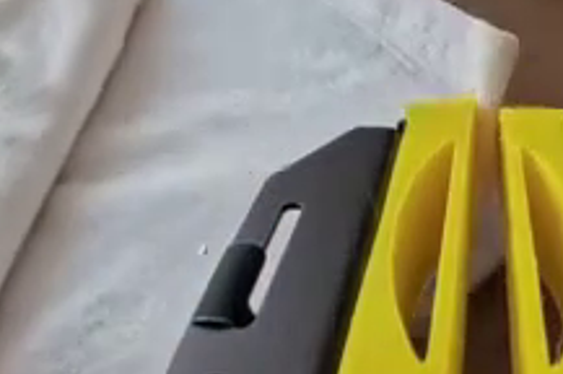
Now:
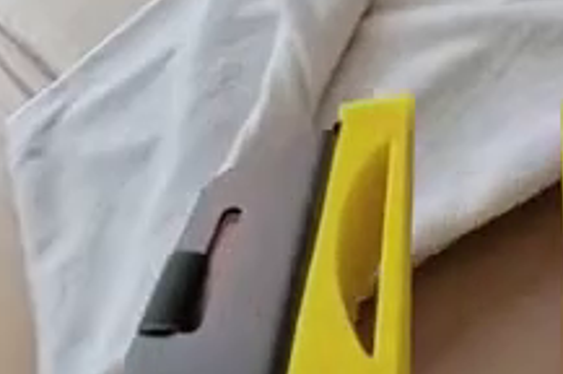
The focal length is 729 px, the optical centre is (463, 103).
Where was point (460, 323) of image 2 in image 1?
out of view
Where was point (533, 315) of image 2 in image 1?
out of view
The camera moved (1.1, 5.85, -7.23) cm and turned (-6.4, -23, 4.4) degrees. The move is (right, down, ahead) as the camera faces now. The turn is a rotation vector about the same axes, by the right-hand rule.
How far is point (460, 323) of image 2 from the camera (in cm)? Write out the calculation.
Match in image 1: out of view, so can't triangulate
Depth by eye ≈ 29.9 cm
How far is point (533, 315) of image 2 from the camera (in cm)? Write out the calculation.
Match in image 1: out of view, so can't triangulate
Depth by eye ≈ 29.0 cm
